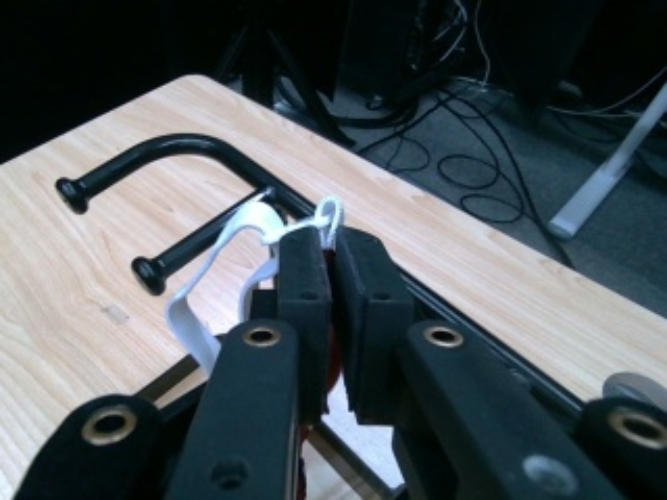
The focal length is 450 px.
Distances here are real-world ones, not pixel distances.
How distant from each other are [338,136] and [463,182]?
1.373 feet

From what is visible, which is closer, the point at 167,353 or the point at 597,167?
the point at 167,353

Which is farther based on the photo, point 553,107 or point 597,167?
point 553,107

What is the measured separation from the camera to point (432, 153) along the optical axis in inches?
60.06

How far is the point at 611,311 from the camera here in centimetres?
36.6

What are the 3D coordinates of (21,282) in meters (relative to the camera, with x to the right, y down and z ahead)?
(-0.245, 0.026, 0.333)

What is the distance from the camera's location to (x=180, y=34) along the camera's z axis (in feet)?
4.551

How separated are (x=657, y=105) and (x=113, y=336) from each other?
1471 millimetres

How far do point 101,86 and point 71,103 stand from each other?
10.2 cm

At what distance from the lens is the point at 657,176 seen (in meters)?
1.538

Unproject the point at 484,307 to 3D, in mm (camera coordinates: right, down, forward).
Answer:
(114, 44, 357)

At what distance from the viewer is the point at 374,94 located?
1638 millimetres

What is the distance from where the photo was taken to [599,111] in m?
1.652

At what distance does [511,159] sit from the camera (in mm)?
1539

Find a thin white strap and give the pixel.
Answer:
[207, 278]

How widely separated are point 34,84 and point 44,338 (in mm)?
1024

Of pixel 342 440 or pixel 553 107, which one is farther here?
pixel 553 107

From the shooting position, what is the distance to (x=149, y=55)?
4.328 feet
